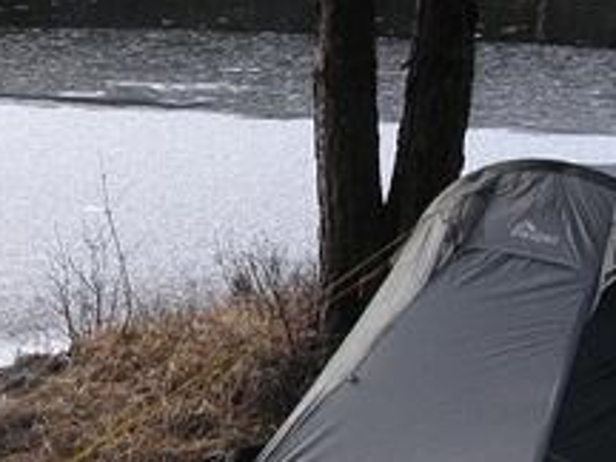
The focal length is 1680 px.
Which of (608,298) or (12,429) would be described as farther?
(12,429)

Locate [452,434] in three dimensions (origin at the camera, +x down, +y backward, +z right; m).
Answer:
(0.66, -5.47, 0.46)

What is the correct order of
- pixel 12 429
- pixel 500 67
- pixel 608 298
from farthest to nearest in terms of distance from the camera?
1. pixel 500 67
2. pixel 12 429
3. pixel 608 298

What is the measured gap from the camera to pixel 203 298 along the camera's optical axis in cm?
885

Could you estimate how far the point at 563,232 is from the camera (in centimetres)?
558

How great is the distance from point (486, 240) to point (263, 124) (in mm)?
7942

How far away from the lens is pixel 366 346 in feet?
19.0

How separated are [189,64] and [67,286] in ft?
25.2

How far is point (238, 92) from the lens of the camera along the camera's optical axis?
48.8 feet

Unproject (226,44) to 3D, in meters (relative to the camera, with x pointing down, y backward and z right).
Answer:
(-1.96, -17.55, -0.85)

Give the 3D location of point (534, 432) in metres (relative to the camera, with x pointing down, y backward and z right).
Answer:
(0.63, -5.30, 0.70)

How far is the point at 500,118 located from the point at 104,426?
7.95 metres

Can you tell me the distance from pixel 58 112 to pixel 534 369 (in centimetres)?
910

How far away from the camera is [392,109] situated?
46.7 ft

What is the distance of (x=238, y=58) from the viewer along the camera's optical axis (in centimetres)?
1670

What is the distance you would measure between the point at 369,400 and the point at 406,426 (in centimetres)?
17

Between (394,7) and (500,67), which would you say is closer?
(500,67)

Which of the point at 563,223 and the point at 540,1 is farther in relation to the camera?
the point at 540,1

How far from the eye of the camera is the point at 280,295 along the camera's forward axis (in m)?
6.84

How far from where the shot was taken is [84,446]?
630 cm

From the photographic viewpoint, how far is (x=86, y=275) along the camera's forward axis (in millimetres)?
9389

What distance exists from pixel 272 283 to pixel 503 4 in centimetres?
1385

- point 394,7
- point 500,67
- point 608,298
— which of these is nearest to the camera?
point 608,298
